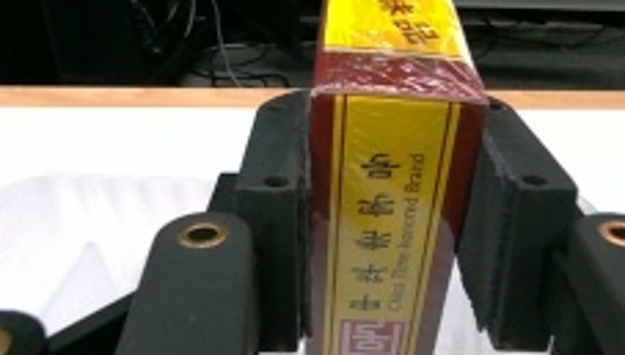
Give me the depth of pixel x=238, y=116.
A) 43.9 cm
B) 75.5 cm
C) 25.5 cm
Answer: A
what is distance of pixel x=169, y=70 to the camera
A) 79.3 cm
B) 173.8 cm
Answer: B
How far off is pixel x=26, y=199 from whoever took this picture?
A) 24.2 cm
B) 11.3 cm
Answer: A
Out of pixel x=463, y=213 and pixel x=48, y=42, which one is the farther away?
A) pixel x=48, y=42
B) pixel x=463, y=213
Answer: A
What's the 3D distance pixel x=169, y=70 to pixel x=163, y=94?
A) 129.8 cm
B) 195.5 cm
C) 86.1 cm
Answer: A
Tell me the distance from the viewpoint to pixel x=72, y=350.
A) 26.7 cm
B) 10.5 cm
C) 16.8 cm
D) 6.6 cm
Answer: D
Quick sanity check: pixel x=163, y=94 more than 40 cm out from the camera?
A) No
B) Yes
Answer: B
How far is pixel x=48, y=42 located from pixel x=26, y=199?
A) 193.9 cm
B) 121.0 cm
C) 75.5 cm
D) 47.1 cm
Answer: B
